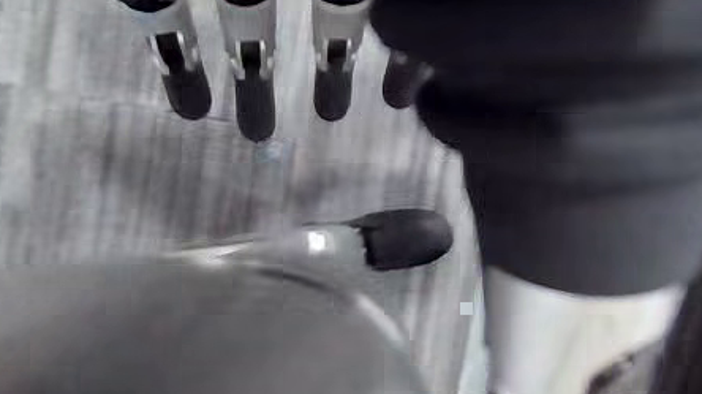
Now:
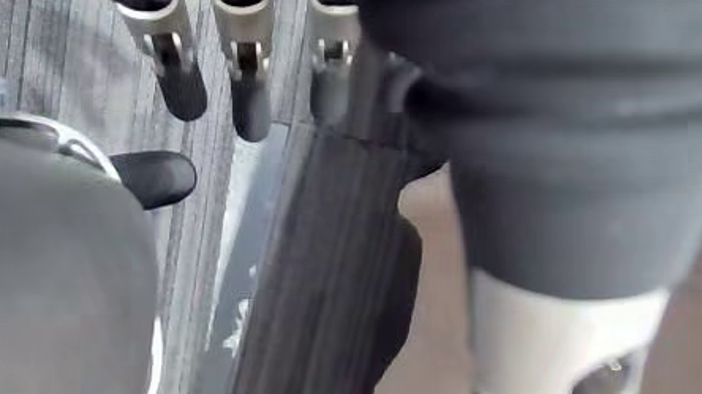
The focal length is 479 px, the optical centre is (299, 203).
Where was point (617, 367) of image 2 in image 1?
on the gripper
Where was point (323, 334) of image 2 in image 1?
out of view
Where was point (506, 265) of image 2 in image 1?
on the gripper
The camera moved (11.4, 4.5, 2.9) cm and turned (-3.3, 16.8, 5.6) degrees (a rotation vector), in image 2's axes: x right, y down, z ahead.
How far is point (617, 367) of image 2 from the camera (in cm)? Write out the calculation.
Same point in image 1: it moves with the camera, so can't triangulate
Depth: about 6.3 cm
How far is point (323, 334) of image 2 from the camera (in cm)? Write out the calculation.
Same point in image 1: out of view, so can't triangulate
Depth: about 65.6 cm
